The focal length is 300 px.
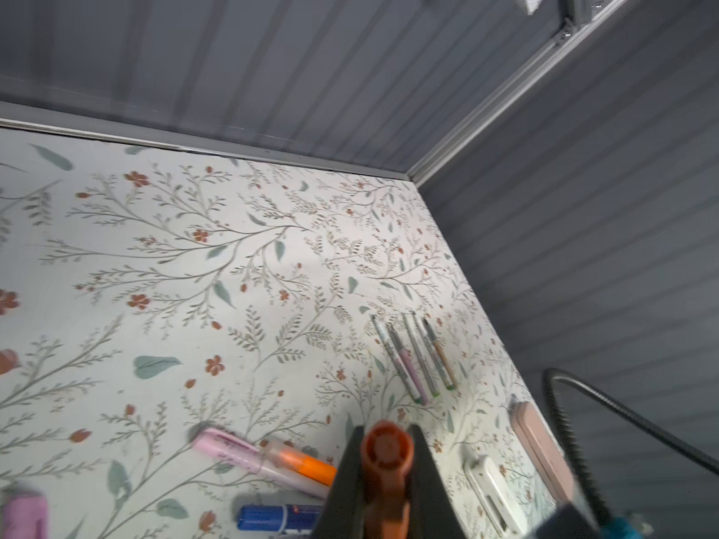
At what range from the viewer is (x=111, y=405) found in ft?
0.774

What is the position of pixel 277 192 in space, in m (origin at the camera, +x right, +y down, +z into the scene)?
(-0.116, -0.105, 0.449)

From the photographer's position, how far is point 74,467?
0.696 ft

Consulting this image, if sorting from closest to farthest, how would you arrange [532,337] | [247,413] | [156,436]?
[156,436] → [247,413] → [532,337]

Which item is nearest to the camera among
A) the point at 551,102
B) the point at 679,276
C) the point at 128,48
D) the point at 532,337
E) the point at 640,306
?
the point at 128,48

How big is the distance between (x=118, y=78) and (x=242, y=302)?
0.245m

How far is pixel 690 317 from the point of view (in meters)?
0.528

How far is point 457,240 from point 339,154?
0.390 m

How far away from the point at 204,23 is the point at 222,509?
41.4 cm

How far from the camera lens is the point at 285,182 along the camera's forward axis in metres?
0.469

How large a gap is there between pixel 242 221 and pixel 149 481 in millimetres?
251

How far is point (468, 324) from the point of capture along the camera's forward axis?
0.636m

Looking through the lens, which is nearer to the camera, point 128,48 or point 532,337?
point 128,48

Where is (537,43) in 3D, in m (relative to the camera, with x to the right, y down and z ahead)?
(0.362, -0.428, 0.584)

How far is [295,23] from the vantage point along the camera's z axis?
1.152 feet

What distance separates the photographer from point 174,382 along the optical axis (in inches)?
10.45

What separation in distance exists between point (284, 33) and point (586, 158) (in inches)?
24.15

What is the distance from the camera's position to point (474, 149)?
2.431ft

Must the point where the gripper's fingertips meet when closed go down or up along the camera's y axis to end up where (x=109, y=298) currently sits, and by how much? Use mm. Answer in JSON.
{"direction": "up", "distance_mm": 28}

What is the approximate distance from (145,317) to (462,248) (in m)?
0.707

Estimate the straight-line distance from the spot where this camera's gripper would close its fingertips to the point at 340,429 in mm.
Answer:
273

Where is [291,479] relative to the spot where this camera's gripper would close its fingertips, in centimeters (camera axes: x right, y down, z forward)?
(-6.7, 12.5, 18.2)

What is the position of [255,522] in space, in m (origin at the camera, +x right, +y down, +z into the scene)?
(-0.080, 0.184, 0.242)

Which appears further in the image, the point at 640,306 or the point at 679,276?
the point at 640,306

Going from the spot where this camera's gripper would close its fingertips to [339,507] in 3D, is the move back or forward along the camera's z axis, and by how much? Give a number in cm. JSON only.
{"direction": "back", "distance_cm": 2.9}

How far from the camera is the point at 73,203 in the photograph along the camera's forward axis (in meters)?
0.281

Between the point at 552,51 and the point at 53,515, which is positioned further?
the point at 552,51
